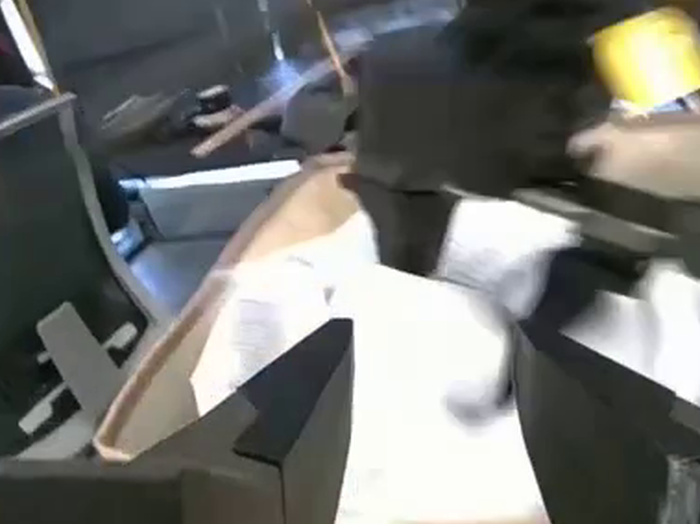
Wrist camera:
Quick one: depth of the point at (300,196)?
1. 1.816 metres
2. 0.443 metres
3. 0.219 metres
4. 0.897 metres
2
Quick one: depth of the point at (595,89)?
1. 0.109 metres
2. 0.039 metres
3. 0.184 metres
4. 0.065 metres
3
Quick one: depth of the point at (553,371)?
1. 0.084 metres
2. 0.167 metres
1
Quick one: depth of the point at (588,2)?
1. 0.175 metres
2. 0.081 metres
1
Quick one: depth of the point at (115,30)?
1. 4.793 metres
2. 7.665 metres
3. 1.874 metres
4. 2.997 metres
4
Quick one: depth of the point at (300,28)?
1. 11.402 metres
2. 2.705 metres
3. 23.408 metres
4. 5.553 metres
2
